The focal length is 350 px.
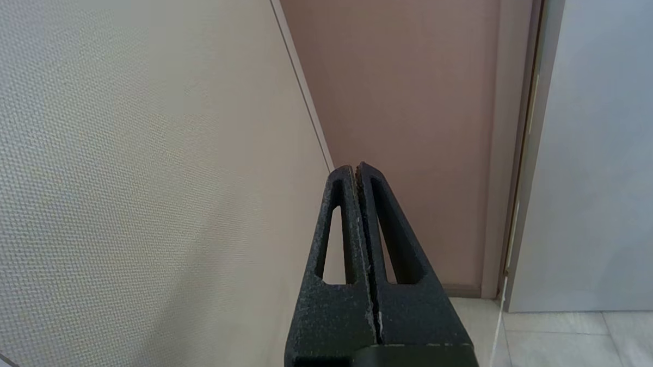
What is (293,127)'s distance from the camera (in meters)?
0.40

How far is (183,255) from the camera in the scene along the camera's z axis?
215 mm

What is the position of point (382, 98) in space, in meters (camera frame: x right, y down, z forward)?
(0.086, -0.131, 0.548)

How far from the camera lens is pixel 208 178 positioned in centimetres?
24.3

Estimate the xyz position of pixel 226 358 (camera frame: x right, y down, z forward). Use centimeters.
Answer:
(-7.2, 12.5, 24.9)

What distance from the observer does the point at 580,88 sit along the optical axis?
440 millimetres

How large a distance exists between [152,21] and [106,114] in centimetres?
6.9

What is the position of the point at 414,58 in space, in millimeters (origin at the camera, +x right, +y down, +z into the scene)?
(121, -173, 495)

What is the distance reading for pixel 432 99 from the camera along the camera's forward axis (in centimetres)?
53.5

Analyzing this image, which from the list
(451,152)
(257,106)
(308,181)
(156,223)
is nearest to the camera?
(156,223)

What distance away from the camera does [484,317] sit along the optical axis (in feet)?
2.50

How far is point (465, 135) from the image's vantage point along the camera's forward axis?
568 mm

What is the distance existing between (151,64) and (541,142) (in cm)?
50.2

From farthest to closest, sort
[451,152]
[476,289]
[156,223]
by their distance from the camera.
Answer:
[476,289]
[451,152]
[156,223]

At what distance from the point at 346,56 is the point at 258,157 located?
0.873ft

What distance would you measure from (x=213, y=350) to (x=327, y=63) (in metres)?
0.41

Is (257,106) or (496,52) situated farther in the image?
(496,52)

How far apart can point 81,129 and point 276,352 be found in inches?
10.02

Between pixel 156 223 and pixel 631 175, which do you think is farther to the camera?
pixel 631 175

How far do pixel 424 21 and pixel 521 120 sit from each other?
192 mm

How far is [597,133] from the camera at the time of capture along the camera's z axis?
47.8 cm

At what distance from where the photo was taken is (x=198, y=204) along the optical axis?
0.23 m

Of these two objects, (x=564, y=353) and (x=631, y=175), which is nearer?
(x=631, y=175)
